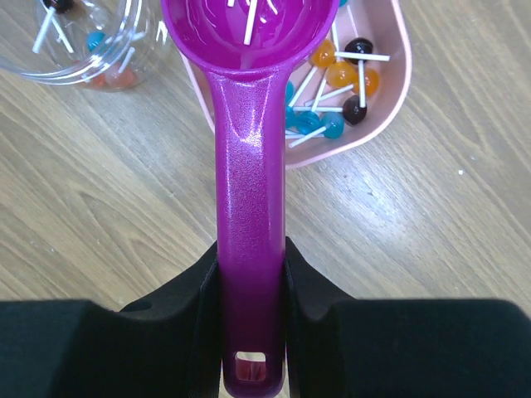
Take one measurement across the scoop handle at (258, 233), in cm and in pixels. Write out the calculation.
Real size ≈ 2.1 cm
Opposite edges: (218, 235), (284, 233)
Size in pixels = √((284 - 218)² + (235 - 233)²) = 66 px
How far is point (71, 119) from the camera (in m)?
0.203
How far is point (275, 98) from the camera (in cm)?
9.4
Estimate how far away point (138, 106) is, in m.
0.200
